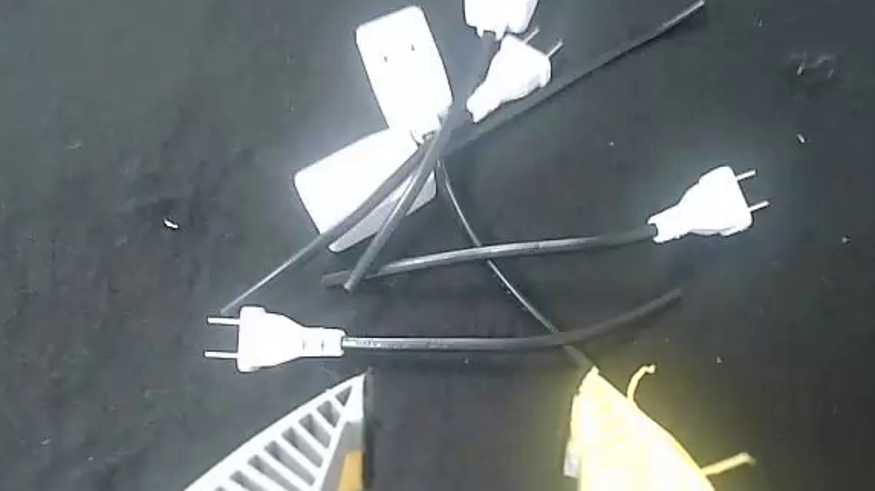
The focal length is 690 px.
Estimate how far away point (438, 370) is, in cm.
25.6
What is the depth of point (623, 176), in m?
0.273
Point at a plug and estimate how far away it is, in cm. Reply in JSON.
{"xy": [715, 207], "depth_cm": 24.6}
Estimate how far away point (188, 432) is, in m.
0.260
